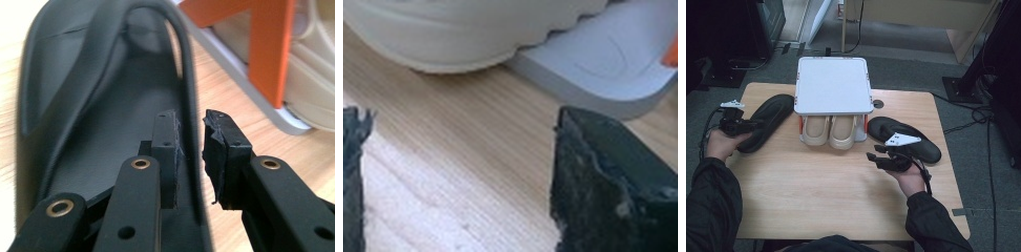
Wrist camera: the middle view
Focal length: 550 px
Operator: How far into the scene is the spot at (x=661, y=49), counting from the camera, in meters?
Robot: About 0.227 m
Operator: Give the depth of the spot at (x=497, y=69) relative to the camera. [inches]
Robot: About 9.1 in
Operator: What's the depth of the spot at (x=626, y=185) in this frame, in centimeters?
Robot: About 8.2 cm
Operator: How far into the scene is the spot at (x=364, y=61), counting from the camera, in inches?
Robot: About 9.1 in
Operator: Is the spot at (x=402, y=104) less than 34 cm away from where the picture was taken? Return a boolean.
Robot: True
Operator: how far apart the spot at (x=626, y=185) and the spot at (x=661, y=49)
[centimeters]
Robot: About 15.5 cm
